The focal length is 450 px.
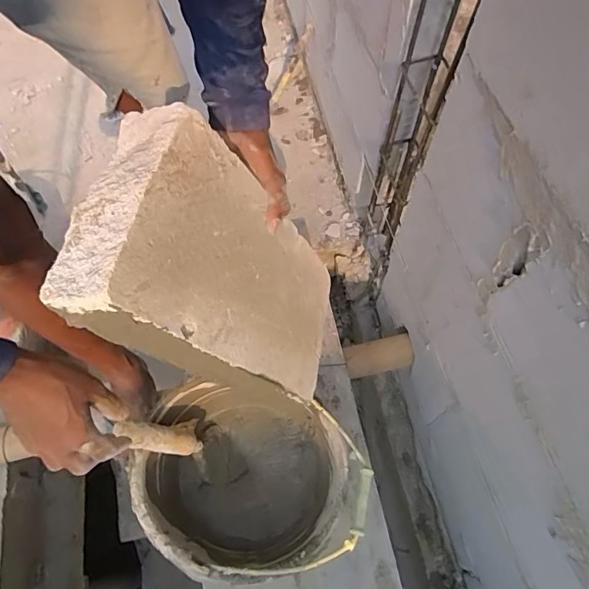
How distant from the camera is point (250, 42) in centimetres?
44.0

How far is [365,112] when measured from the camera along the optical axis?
935 millimetres

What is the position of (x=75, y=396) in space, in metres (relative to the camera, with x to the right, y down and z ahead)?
(-0.206, 0.096, 0.425)

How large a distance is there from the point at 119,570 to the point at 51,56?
1619mm

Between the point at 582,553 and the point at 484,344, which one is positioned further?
the point at 484,344

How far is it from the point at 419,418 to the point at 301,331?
51.4cm

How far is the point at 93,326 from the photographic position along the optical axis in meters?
0.362

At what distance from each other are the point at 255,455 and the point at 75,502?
2.332ft

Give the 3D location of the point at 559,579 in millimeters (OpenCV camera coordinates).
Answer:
(313, 336, 532)

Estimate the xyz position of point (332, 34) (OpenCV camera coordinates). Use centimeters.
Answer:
(9.2, -62.4, 108.1)

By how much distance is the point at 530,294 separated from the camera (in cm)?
49.7

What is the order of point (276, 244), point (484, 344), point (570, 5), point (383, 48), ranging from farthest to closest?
point (383, 48) > point (484, 344) > point (276, 244) > point (570, 5)

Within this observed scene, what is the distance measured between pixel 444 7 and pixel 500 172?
0.317 m

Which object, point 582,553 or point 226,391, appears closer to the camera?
point 582,553

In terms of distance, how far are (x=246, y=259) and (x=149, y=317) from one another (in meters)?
0.143

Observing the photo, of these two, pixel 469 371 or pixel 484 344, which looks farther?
pixel 469 371

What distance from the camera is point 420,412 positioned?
935mm

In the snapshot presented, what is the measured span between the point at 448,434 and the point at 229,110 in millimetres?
635

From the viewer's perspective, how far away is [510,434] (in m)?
0.580

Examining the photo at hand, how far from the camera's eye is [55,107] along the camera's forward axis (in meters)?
1.397

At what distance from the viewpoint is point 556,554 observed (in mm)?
529

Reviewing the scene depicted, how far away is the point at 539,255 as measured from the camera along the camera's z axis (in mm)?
466

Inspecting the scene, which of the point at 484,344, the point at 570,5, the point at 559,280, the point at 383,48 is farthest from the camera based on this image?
the point at 383,48
